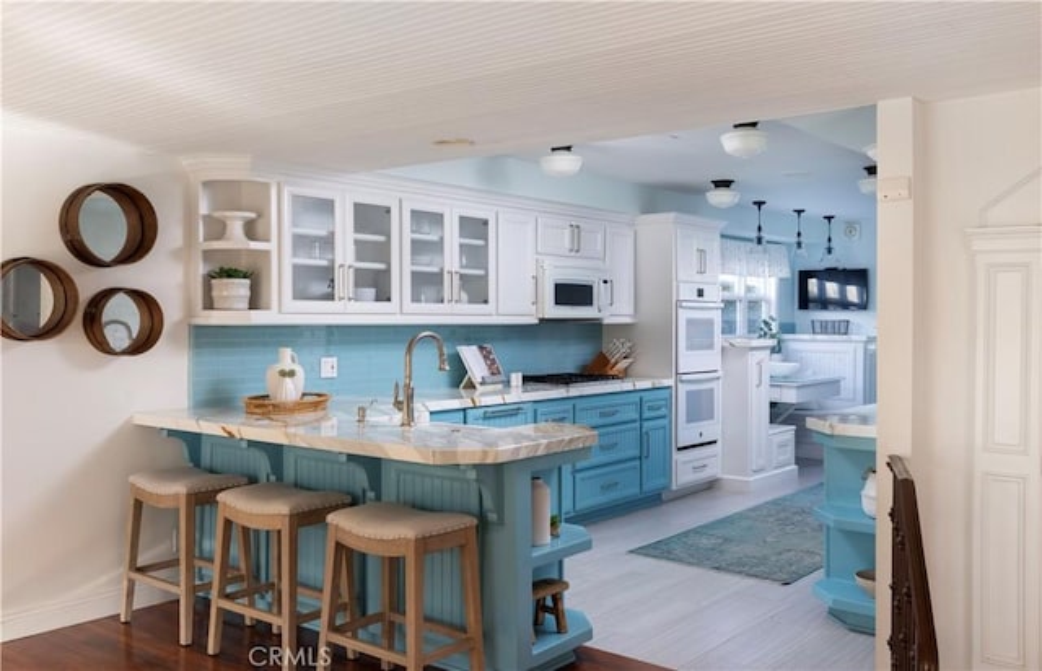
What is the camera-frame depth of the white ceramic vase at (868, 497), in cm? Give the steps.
Edges: (873, 469), (873, 519)
True size parallel to the image plane ≈ 20.5 cm
Size in the image = 519 - 469 = 50 px
Focal length ≈ 930 px
Depth = focal length * true size / size in the image = 930 * 20.5 / 50 = 381.3 cm
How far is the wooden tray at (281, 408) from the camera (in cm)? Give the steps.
Edges: (243, 407), (328, 403)
True size parallel to the image plane ≈ 39.2 cm
Size in the image = sqrt((328 - 243)^2 + (407 - 403)^2) = 85 px
Depth = focal length * true size / size in the image = 930 * 39.2 / 85 = 428.9 cm
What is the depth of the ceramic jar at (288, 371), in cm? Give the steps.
Edges: (285, 346), (285, 403)
True size parallel to the image plane ≈ 26.6 cm
Size in the image = 403 - 346 = 57 px
Depth = focal length * true size / size in the image = 930 * 26.6 / 57 = 434.0 cm
